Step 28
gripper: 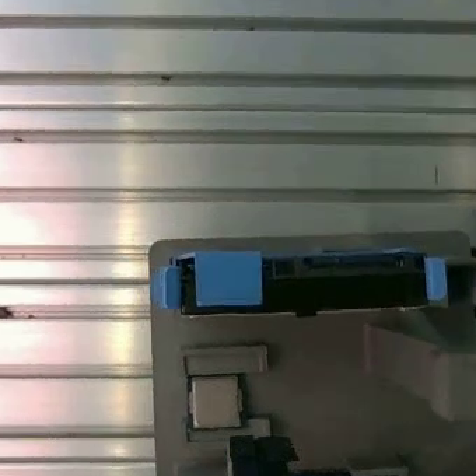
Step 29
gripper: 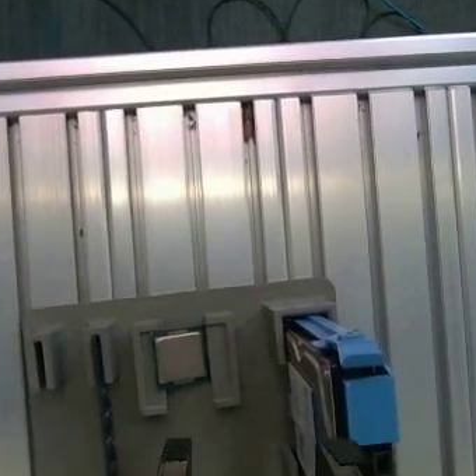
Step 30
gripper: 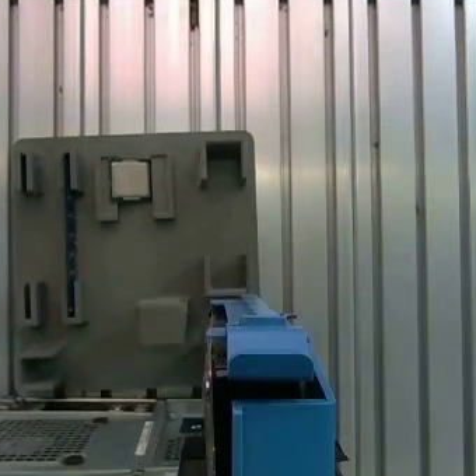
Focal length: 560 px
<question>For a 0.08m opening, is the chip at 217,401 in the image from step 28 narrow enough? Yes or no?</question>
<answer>yes</answer>
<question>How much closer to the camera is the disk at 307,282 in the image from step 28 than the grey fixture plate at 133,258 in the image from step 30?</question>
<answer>0.255m</answer>
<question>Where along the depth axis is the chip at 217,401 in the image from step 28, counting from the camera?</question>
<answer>0.357m</answer>
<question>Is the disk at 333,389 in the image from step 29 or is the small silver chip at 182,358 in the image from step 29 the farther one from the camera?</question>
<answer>the small silver chip</answer>
